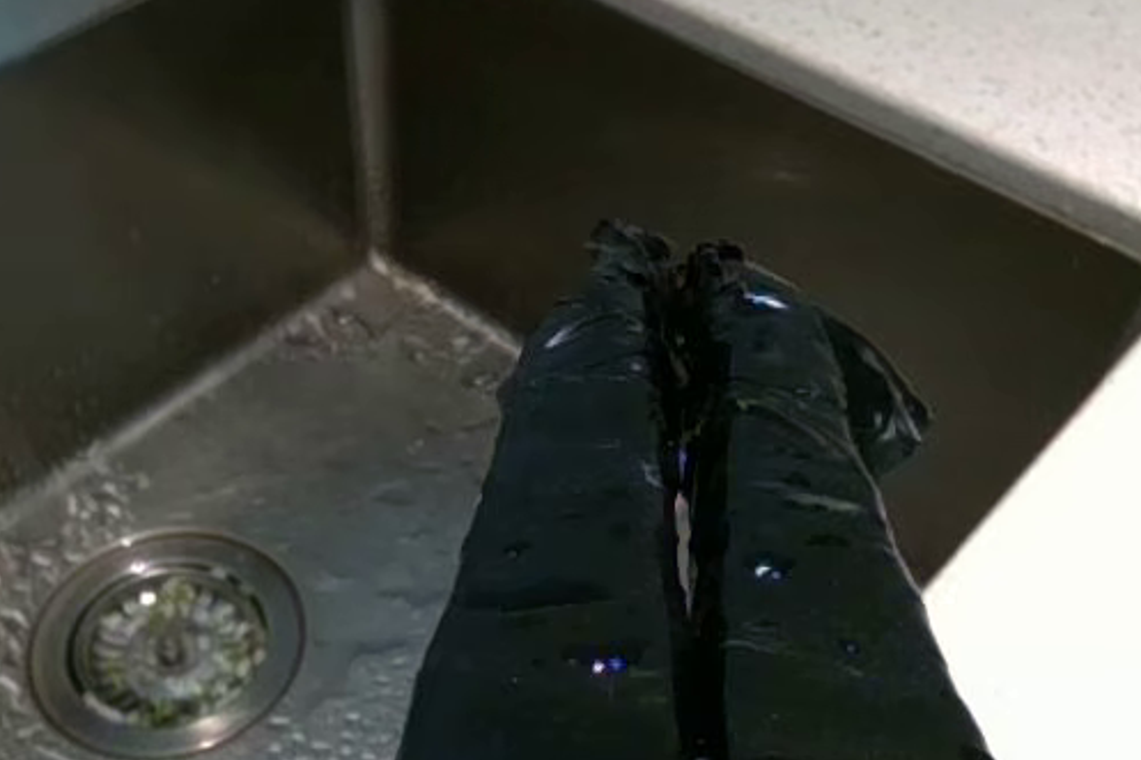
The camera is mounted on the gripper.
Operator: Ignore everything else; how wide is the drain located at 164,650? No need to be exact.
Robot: 11 centimetres.
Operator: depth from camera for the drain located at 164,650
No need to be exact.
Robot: 63 centimetres.
